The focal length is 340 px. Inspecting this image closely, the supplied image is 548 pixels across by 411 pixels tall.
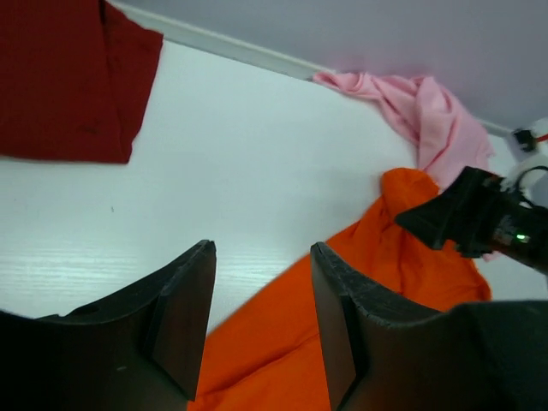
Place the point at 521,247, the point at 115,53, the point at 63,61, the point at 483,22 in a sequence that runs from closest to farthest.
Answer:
the point at 521,247 < the point at 63,61 < the point at 115,53 < the point at 483,22

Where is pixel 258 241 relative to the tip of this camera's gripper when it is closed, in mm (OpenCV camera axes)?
(-19, 26, 298)

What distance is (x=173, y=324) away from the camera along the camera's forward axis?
0.300 ft

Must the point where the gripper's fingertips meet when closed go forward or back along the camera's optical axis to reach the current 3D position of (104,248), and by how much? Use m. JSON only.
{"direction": "forward", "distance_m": 0.223}

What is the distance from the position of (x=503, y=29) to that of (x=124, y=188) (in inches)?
21.77

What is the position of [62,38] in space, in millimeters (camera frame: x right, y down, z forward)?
(-240, -192, 371)

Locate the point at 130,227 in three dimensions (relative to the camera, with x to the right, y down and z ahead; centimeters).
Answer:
(-17.0, 2.0, 38.8)

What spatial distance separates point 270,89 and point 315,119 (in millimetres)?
85

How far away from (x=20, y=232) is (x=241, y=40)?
38.7cm

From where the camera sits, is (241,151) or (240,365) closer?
(240,365)

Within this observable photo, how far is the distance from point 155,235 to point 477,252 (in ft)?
1.241

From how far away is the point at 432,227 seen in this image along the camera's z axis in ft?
1.282

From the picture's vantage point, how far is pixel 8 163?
35.2cm

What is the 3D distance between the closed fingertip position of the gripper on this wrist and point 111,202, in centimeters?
30.0

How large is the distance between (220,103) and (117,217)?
207 millimetres

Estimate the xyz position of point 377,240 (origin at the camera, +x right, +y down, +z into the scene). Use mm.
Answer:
(156, 46, 519)

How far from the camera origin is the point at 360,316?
6.8 cm

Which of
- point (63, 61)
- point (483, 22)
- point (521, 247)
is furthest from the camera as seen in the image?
point (483, 22)

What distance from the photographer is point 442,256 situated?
563 millimetres

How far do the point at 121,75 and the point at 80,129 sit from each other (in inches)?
3.39

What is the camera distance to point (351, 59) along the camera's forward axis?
21.39 inches

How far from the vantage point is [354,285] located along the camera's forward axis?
93 millimetres

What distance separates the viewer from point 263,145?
48.0 centimetres

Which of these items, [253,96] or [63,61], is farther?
[253,96]

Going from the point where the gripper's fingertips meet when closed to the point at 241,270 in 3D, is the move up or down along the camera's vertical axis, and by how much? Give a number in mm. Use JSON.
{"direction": "down", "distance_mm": 61}

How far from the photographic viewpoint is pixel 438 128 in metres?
0.558
